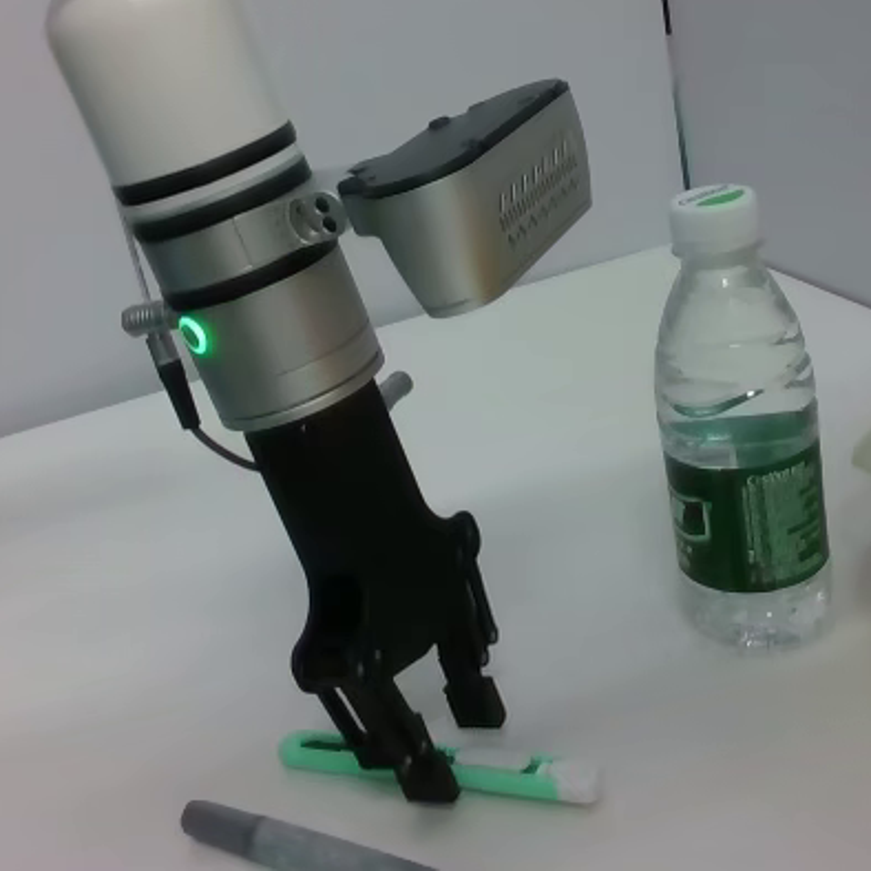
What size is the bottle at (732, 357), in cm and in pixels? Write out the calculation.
Real span ≈ 17.9 cm
Edges: (718, 186), (757, 650)
Apparent span = √((757 − 718)² + (650 − 186)²) = 466 px
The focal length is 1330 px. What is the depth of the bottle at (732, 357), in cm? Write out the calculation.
Distance from the camera = focal length × real span ÷ apparent span = 1330 × 17.9 ÷ 466 = 51.1 cm
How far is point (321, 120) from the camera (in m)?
0.896
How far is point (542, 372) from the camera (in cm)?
82.1
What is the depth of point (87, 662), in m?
0.594
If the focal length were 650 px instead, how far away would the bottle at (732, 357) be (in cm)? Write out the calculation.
Distance from the camera = focal length × real span ÷ apparent span = 650 × 17.9 ÷ 466 = 25.0 cm
